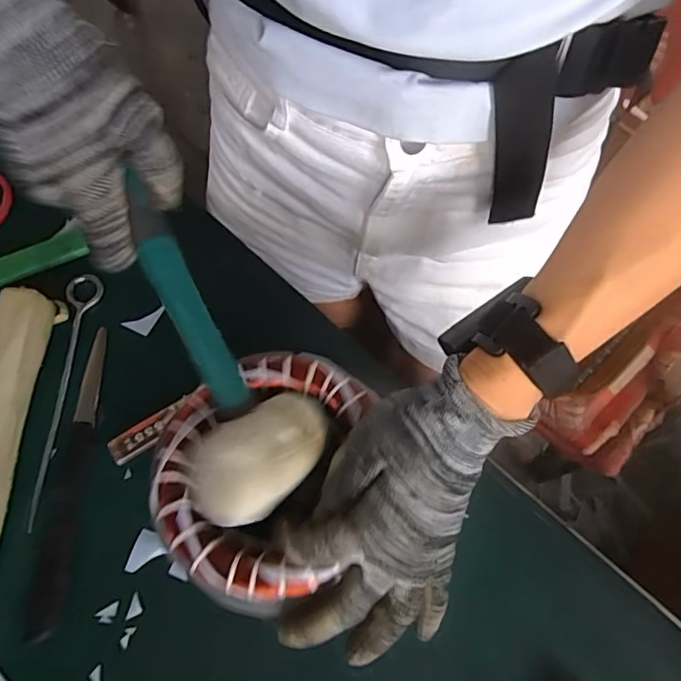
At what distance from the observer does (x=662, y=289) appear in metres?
0.254

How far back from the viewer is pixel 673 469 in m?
1.089

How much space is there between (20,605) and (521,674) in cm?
36.8

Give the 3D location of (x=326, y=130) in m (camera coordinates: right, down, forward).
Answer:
(-0.009, -0.137, 0.339)

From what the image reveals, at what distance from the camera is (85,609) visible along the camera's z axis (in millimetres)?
387

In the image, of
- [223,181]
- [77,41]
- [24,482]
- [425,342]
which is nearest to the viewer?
[77,41]

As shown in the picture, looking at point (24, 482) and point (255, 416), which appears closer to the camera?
point (255, 416)

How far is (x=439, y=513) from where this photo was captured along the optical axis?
274mm

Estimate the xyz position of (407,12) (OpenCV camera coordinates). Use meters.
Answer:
(0.032, -0.156, 0.246)

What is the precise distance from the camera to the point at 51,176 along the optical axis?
0.792ft

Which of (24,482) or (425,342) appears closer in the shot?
(24,482)

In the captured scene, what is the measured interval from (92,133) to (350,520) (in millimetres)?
221

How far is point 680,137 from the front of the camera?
241mm

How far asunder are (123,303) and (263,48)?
0.866ft

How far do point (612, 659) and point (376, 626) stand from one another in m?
0.207

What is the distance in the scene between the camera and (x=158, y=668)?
375 millimetres

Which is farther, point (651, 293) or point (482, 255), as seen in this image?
point (482, 255)

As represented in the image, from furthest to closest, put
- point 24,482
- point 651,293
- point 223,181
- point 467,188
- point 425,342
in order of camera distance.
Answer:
point 425,342 > point 223,181 > point 24,482 > point 467,188 > point 651,293

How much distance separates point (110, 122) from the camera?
0.245 metres

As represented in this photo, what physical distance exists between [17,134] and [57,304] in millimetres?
251

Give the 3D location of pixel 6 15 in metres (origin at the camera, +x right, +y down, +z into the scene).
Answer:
(-0.138, -0.134, 0.214)

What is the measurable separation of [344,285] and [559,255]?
0.975 feet

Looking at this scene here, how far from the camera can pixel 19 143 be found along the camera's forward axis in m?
0.235
